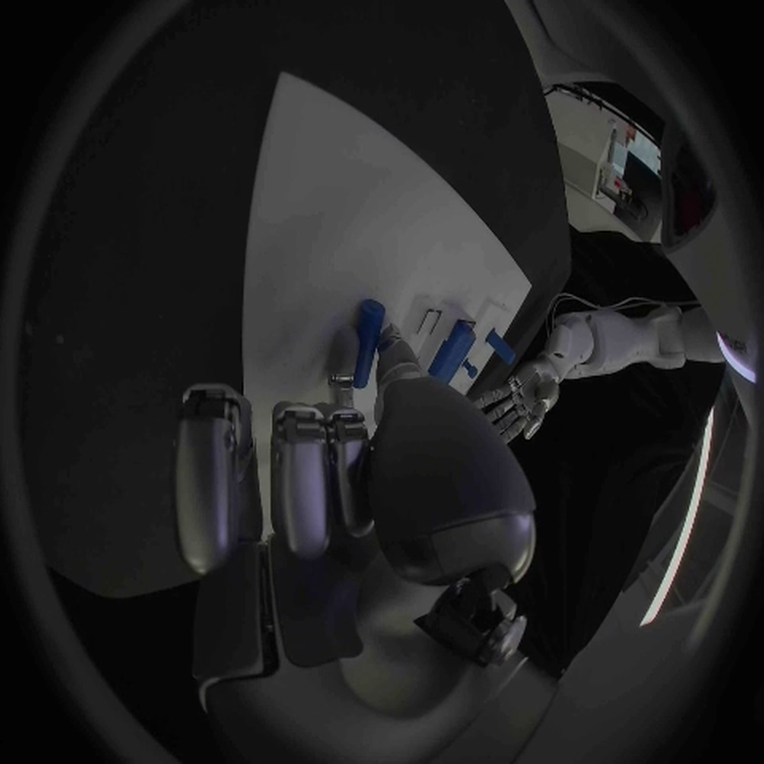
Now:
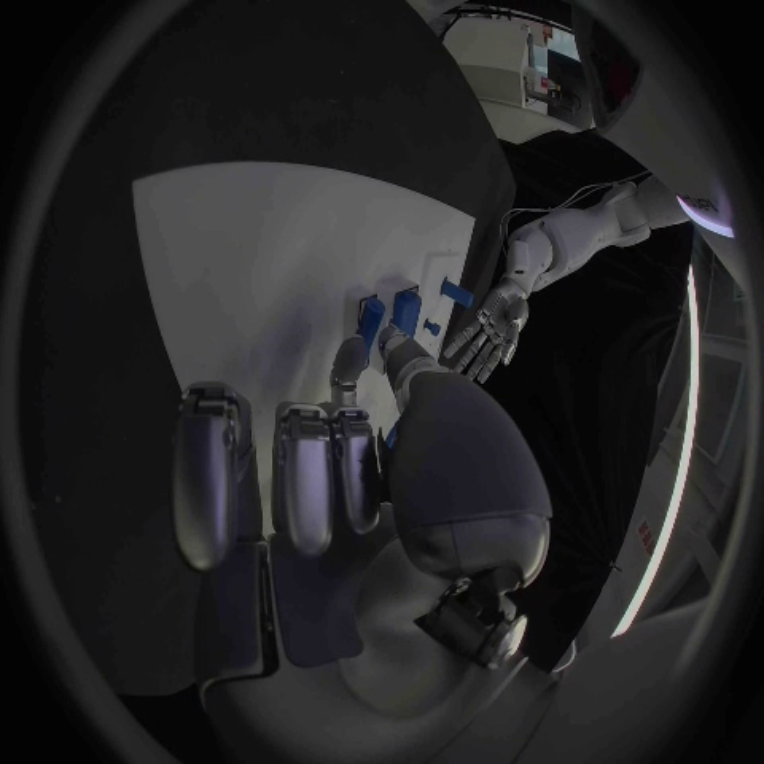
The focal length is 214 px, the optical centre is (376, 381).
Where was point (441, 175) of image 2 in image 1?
[518, 231]
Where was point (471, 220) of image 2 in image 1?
[528, 285]
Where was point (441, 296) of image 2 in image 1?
[485, 343]
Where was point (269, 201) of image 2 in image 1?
[384, 172]
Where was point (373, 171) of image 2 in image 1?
[470, 197]
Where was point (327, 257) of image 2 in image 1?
[411, 252]
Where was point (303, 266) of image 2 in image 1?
[390, 249]
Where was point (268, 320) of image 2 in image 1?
[343, 281]
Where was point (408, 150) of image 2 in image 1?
[500, 194]
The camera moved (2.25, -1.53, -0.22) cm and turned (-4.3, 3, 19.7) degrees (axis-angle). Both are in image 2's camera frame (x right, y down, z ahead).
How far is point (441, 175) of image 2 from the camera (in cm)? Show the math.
Match in image 1: (518, 231)
Lens distortion: too large to triangulate
Depth ≈ 18.1 cm
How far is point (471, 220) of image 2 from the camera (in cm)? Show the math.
Match in image 1: (528, 285)
Lens distortion: too large to triangulate
Depth ≈ 29.3 cm
